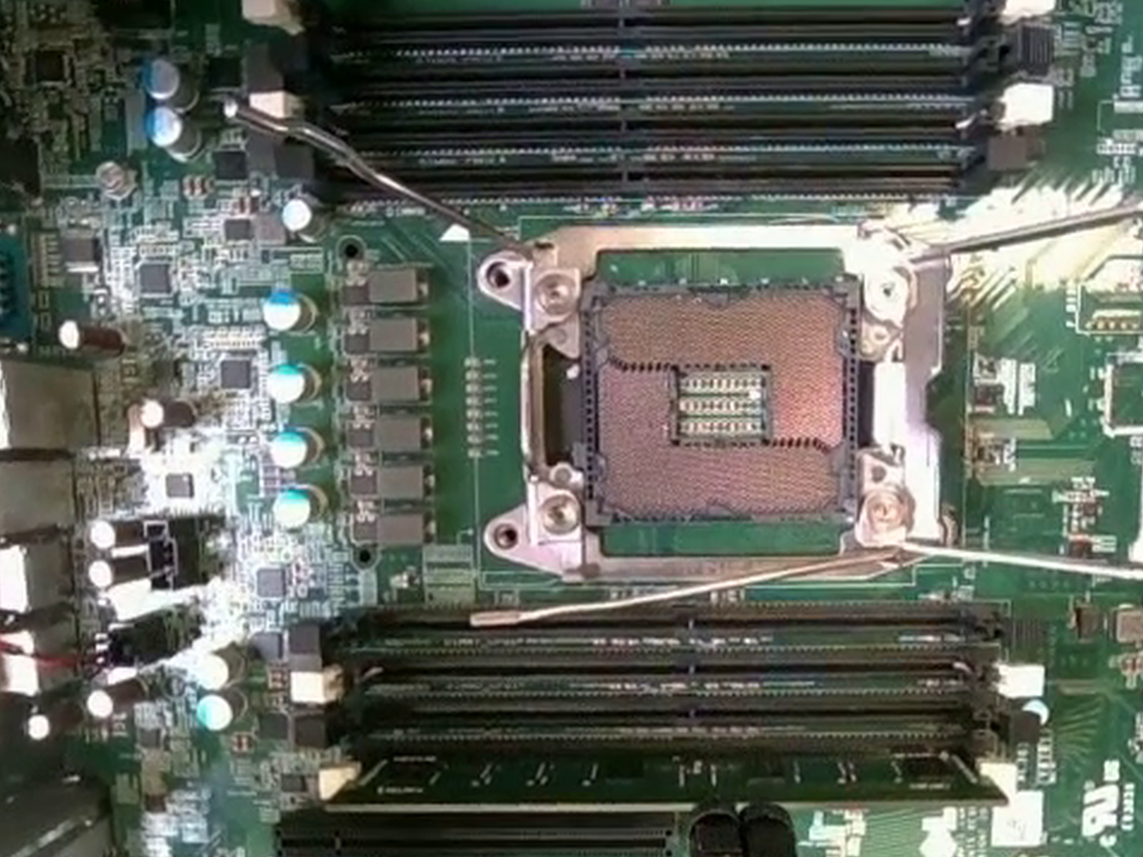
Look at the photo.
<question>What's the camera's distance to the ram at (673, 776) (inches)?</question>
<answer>The depth is 7.8 in.</answer>
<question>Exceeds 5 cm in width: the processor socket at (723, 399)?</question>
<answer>Yes</answer>
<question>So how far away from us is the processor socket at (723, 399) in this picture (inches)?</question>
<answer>8.0 in from the camera.</answer>
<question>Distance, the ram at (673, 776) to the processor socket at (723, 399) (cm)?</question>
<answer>Looks like 8.1 cm.</answer>
